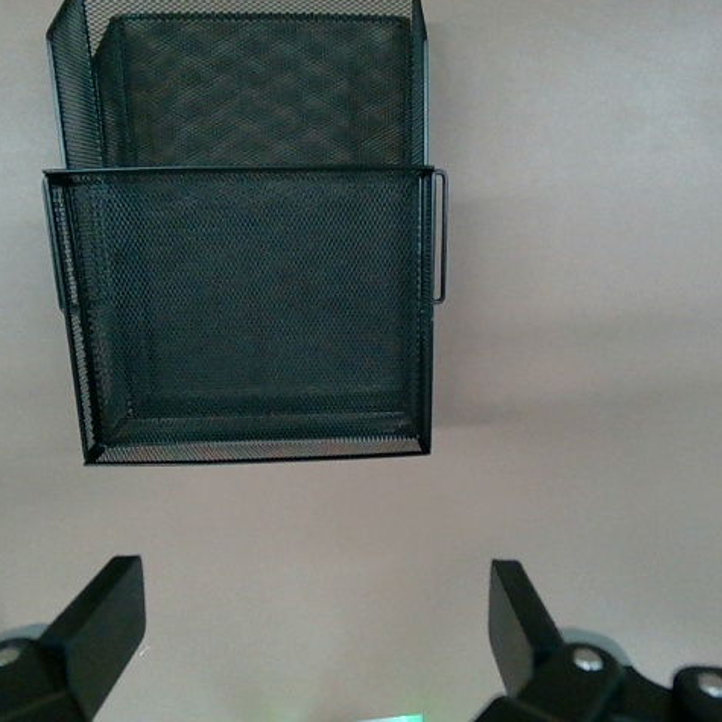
Tell me the gap between the fingertips and the basket near (243, 204).
a: 21 in
b: 13 in
Answer: b
